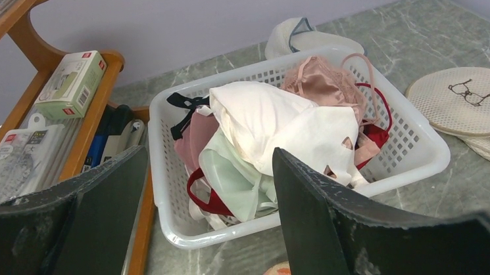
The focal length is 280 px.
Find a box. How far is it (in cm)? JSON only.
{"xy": [64, 100], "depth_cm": 36.6}
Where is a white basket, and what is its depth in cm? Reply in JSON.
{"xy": [412, 158], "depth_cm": 35.9}
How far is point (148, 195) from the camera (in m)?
0.446
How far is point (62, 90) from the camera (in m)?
0.379
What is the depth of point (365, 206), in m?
0.074
